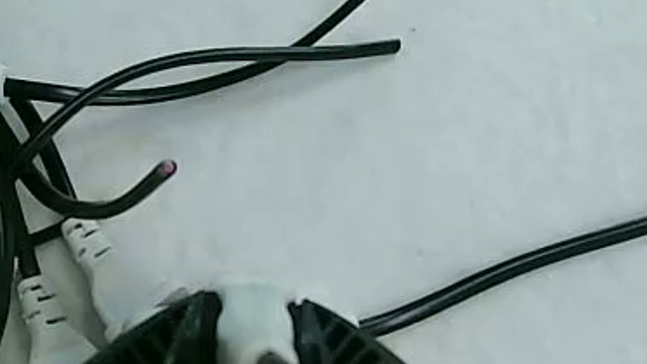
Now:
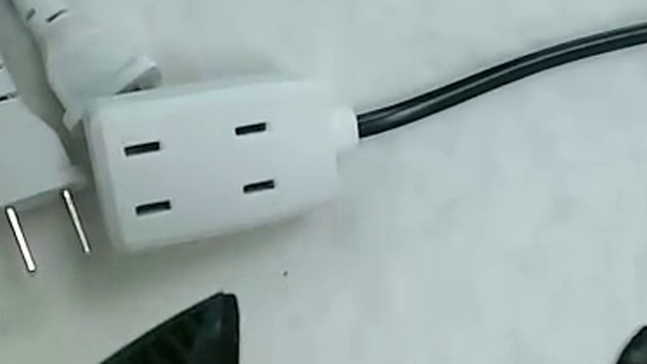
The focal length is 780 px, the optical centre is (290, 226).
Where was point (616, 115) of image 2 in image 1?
[590, 309]
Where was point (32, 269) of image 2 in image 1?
out of view
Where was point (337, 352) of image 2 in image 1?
out of view
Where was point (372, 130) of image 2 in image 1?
[374, 334]
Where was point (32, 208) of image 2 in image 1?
out of view
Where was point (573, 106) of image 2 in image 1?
[550, 303]
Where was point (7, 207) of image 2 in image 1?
out of view
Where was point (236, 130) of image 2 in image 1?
hidden
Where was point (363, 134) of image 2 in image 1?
[366, 336]
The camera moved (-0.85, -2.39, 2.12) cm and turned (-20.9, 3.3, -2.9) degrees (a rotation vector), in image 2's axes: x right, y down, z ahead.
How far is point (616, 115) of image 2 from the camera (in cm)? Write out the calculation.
Match in image 1: (590, 309)
Lens distortion: small
Without the rotation = (590, 309) rotated by (20.9, -3.3, 2.9) degrees = (549, 35)
Shift in y = 35 − 115 = -80 px
Pixels from centre = 35 − 226 = -191 px
Depth = (focal length × move down − pixels from centre × move ahead) / shift = (780 × (-2.39) − (-191) × 2.12) / (-80) = (-1864.2 − (-404.92)) / (-80) = -1459.28 / (-80) = 18.2 cm
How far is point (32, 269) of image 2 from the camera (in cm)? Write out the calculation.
Match in image 1: out of view, so can't triangulate
Depth by eye ≈ 18.4 cm
